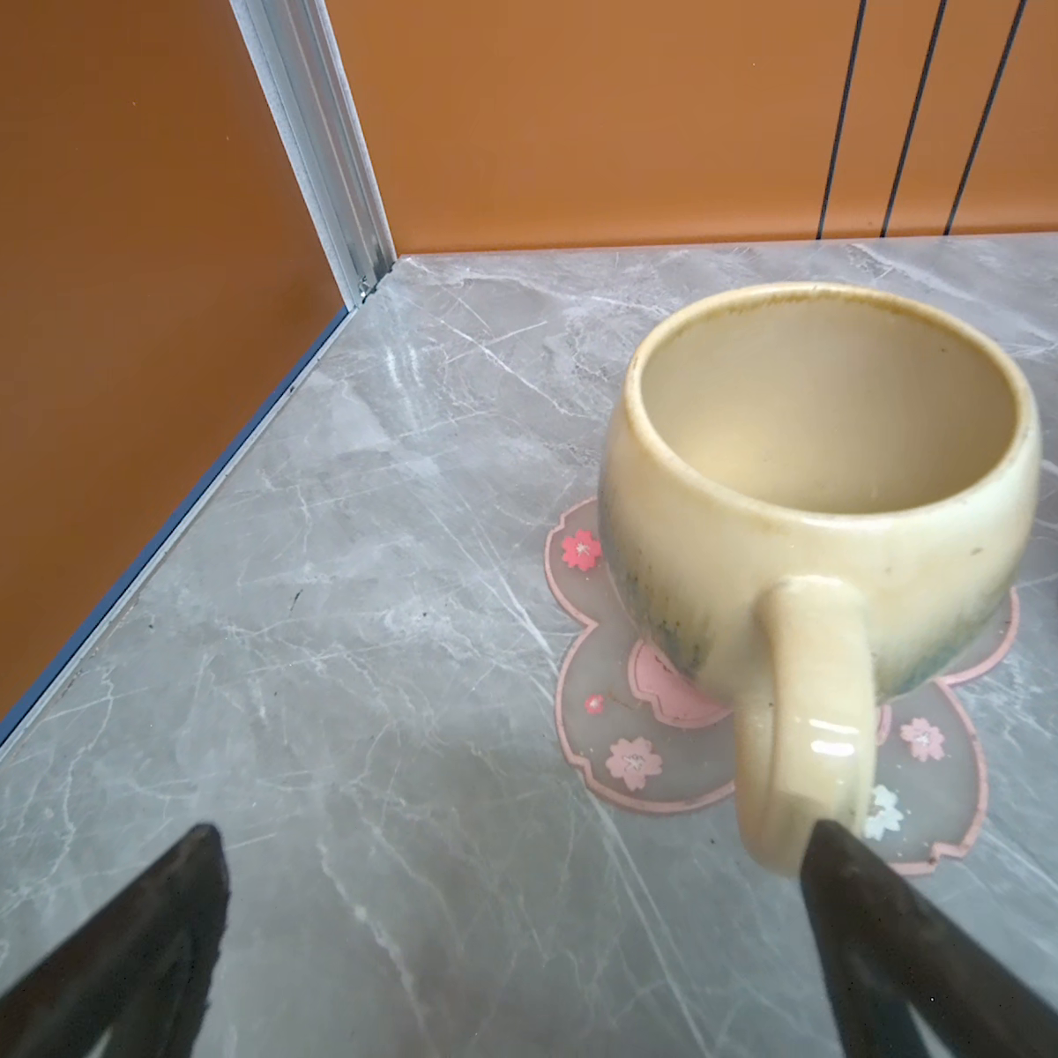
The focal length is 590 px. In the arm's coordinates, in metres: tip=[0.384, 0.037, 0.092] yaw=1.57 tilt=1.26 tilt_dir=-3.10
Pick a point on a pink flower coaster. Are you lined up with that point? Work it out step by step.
Pink flower coaster: pixel (644, 733)
Where the gripper would land if lowered vertically: (556, 974)
Gap right in the picture ≈ 0.031 m
Gap up in the picture ≈ 0.056 m
Picture right, in the arm's axes = (cos(yaw), sin(yaw)) = (cos(1.57), sin(1.57)) = (0.001, 1.000)
Picture up, in the arm's axes = (-sin(yaw), cos(yaw)) = (-1.000, 0.001)
Move = gap right × picture right + gap up × picture up = 0.031 × (0.001, 1.000) + 0.056 × (-1.000, 0.001) = (-0.056, 0.031) m
Goal = tip + move = (0.384, 0.037) + (-0.056, 0.031) = (0.328, 0.068) m
Distance to move = √((-0.056)² + 0.031²) = 0.064 m
Lined up (within 0.02 m)? 0.064 ≥ 0.02, so no
